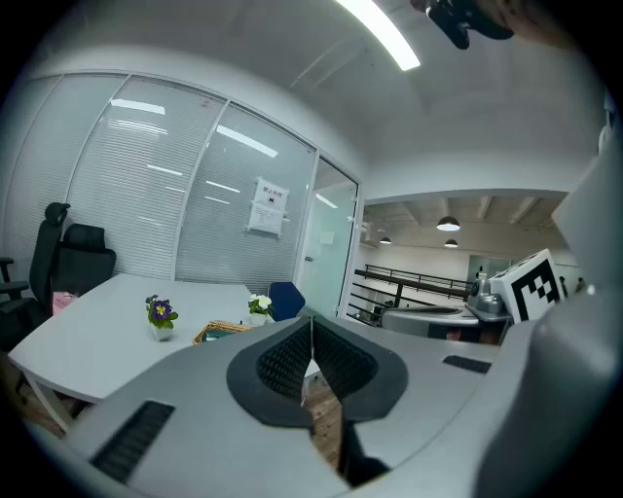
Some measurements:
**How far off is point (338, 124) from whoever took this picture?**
about 182.7 centimeters

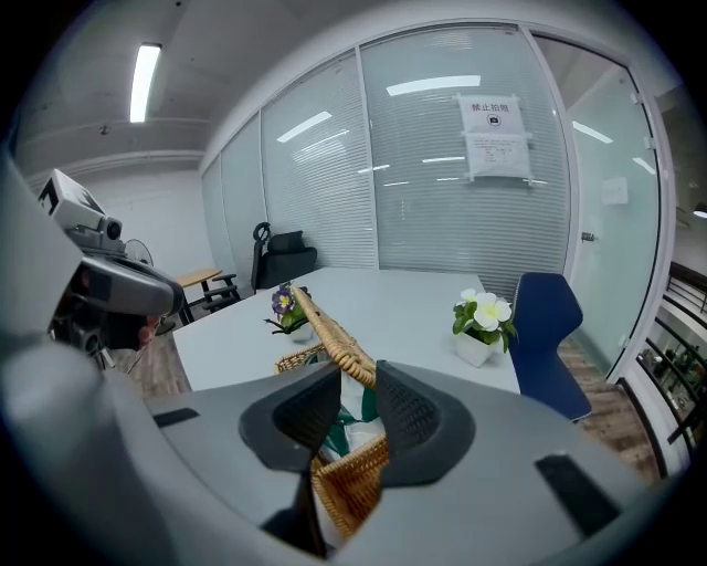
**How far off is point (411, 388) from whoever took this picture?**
about 7.2 centimeters

